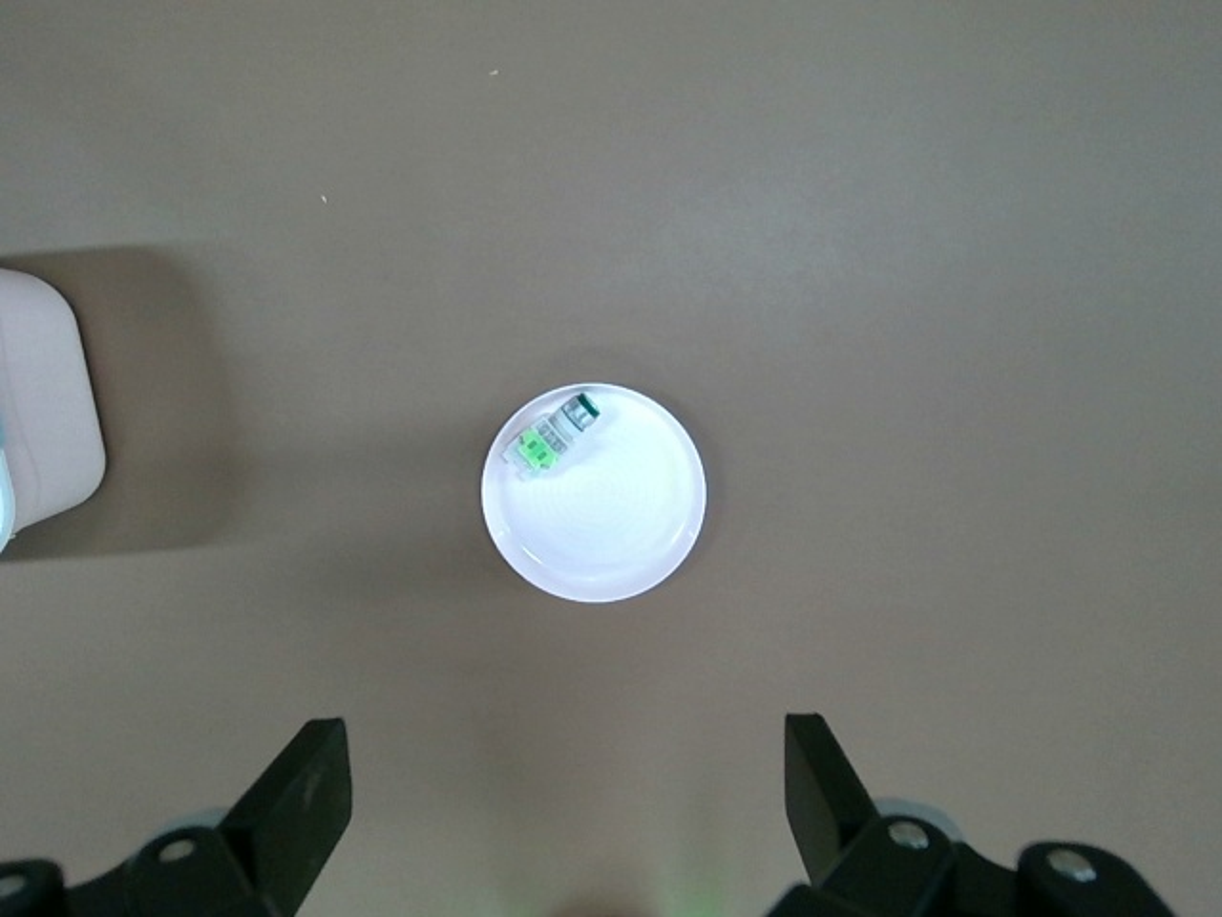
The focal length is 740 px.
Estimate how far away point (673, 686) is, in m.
0.656
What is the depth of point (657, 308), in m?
0.597
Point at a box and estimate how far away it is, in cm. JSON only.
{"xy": [42, 411], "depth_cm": 54.7}
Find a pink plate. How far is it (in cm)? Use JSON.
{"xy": [619, 537], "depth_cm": 62.8}
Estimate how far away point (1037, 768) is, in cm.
65.9
